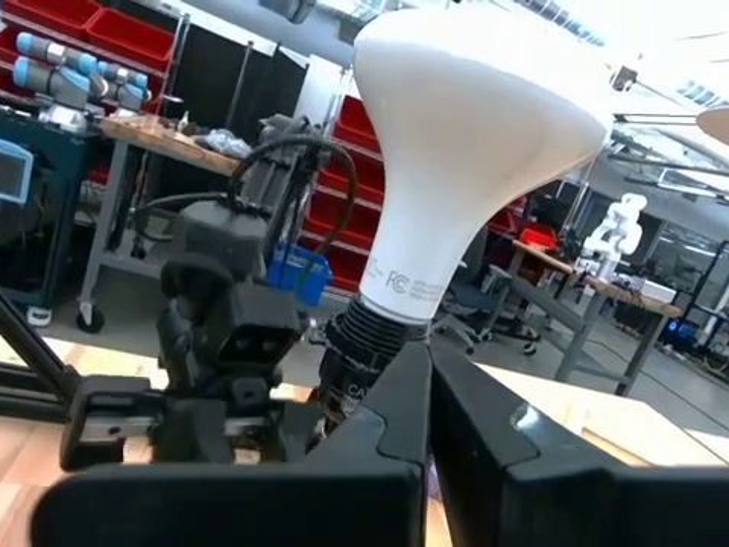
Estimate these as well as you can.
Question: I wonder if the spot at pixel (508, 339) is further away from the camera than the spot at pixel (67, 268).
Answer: yep

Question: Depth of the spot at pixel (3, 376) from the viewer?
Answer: roughly 1.8 feet

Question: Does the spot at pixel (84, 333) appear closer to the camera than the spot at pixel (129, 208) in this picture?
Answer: yep

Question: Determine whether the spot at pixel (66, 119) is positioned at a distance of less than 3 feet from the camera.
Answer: nope

